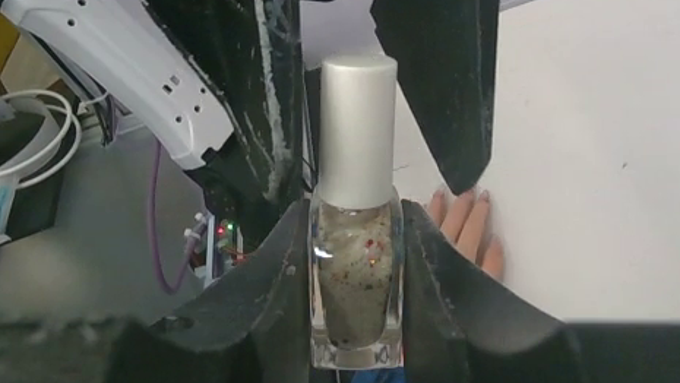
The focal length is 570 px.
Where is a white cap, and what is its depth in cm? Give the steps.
Position in the image: (357, 84)
Edges: (320, 130), (394, 133)
Span in the image = sqrt((394 - 320)^2 + (133 - 130)^2) = 74 px
Real span ≈ 1.5 cm
Depth = focal length * real span / span in the image = 570 * 1.5 / 74 = 11.6 cm
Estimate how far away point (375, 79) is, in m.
0.115
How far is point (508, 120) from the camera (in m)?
0.628
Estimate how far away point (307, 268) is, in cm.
11.5
